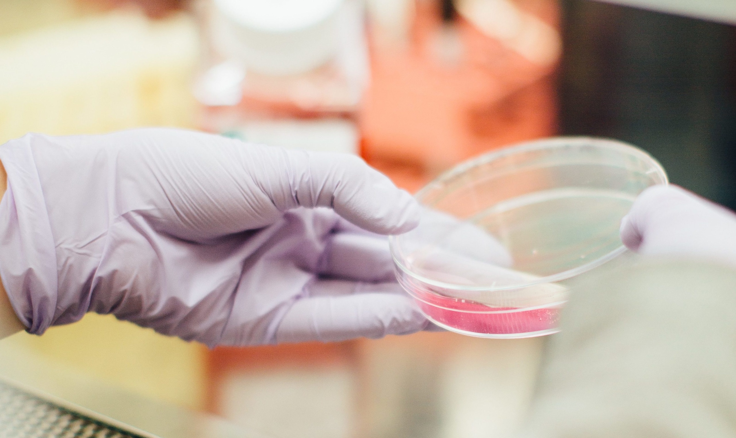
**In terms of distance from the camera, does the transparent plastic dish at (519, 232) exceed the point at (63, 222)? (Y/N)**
Y.

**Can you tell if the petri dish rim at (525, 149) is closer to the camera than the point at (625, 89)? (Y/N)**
Y.

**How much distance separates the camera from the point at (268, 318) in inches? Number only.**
7.7

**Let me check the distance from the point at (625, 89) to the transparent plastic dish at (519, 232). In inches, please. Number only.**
4.2

